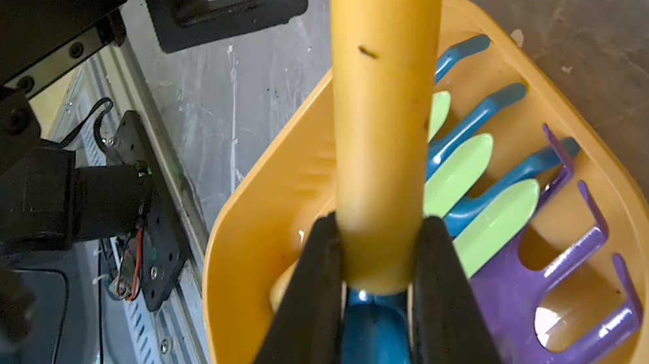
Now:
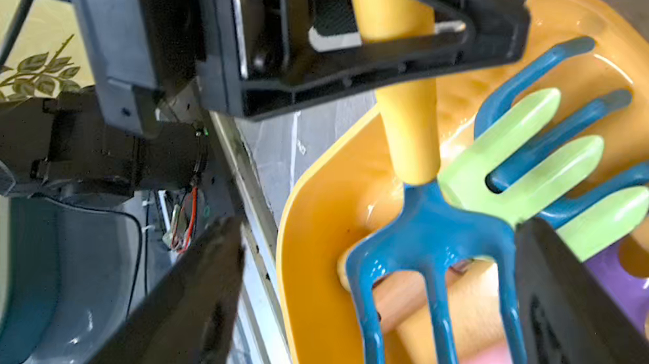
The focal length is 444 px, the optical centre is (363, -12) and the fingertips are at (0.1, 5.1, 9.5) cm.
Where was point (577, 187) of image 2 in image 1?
[475, 186]
